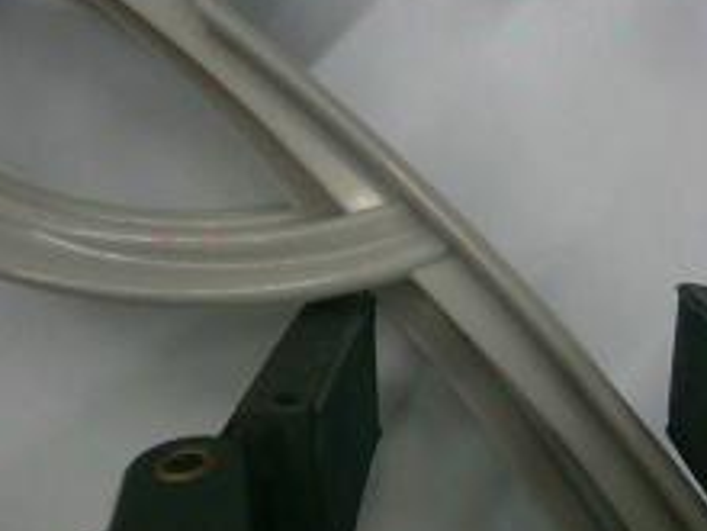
1. Does pixel [78, 419] fall at a range of less than 200 mm from the camera? Return a boolean.
true
2. Do you think pixel [78, 316] or pixel [120, 4] is closer to the camera? Reply in plain English.
Between pixel [78, 316] and pixel [120, 4], the one that comes first in depth is pixel [120, 4].
3. how far away is pixel [563, 432] from the camera in this shot
Give it in millimeters. Reply in plain English.
From the lens, pixel [563, 432] is about 83 mm away.
4. What's the distance from my viewpoint to pixel [194, 123]? Give it in millimeters. Reply in plain English.
Looking through the camera, pixel [194, 123] is about 140 mm away.
